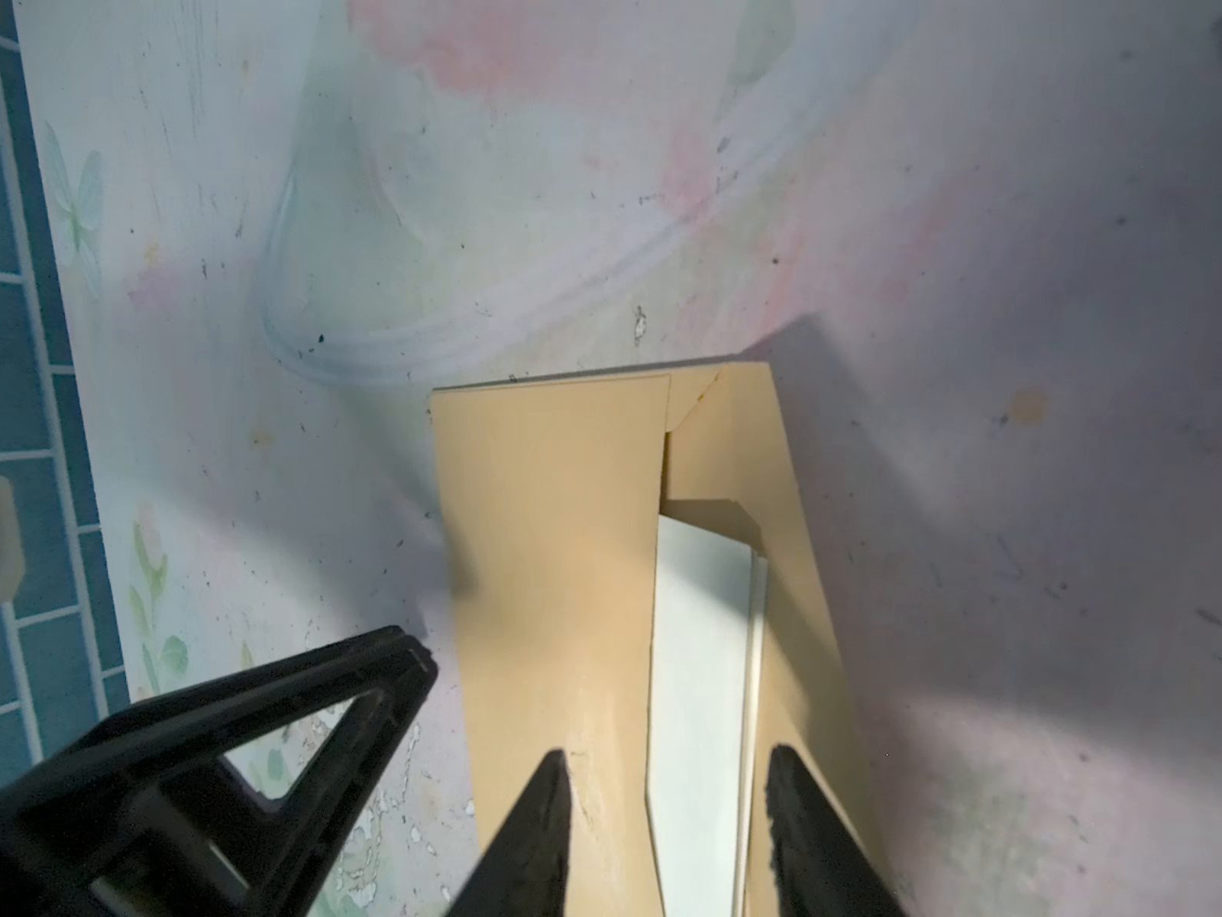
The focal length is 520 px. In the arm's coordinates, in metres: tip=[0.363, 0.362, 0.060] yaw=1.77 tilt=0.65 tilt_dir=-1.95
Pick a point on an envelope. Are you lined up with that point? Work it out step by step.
Envelope: pixel (566, 460)
Going straight down, the gripper lands at: (737, 685)
Gap right in the picture ~ -0.054 m
Gap up in the picture ~ 0.049 m
Picture right, in the arm's axes = (cos(yaw), sin(yaw)) = (cos(1.77), sin(1.77)) = (-0.198, 0.980)
Picture up, in the arm's axes = (-sin(yaw), cos(yaw)) = (-0.980, -0.198)
Move = gap right * picture right + gap up * picture up = -0.054 * (-0.198, 0.980) + 0.049 * (-0.980, -0.198) = (-0.037, -0.063) m
Goal = tip + move = (0.363, 0.362) + (-0.037, -0.063) = (0.326, 0.299) m
Length of the move = sqrt((-0.037)**2 + (-0.063)**2) = 0.073 m
Lined up (within 0.02 m)? 0.073 >= 0.02, so no
